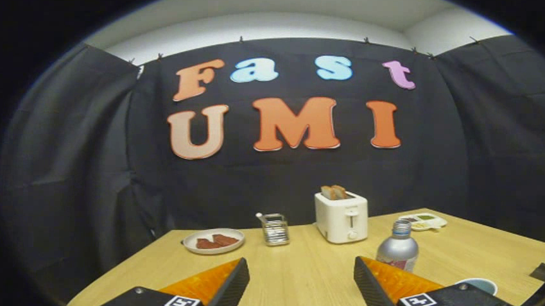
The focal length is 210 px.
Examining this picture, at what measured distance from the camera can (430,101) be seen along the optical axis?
0.80 metres

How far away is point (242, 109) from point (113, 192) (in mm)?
692

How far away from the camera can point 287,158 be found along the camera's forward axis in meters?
0.80

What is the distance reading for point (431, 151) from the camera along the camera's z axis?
77.3 cm

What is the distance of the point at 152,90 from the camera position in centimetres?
86.6

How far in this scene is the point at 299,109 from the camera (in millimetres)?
818

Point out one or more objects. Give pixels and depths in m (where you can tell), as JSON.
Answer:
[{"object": "shallow dish", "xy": [423, 222]}, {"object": "light wooden table", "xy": [296, 296]}, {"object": "cup", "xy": [479, 285]}, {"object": "white plate", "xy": [213, 242]}, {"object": "small wire rack", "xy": [276, 229]}, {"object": "white toaster", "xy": [341, 217], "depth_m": 0.491}]

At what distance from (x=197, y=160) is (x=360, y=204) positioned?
641 millimetres

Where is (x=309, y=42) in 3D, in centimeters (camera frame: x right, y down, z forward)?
(14.9, -60.6, 85.5)

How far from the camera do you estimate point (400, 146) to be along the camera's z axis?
0.78 metres

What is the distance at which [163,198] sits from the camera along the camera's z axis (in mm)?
841

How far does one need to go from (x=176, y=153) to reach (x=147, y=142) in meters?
0.18

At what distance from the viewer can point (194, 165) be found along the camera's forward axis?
2.705 feet

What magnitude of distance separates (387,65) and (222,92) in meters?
0.77

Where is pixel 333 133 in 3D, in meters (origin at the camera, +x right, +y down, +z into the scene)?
(0.235, -0.095, 0.801)
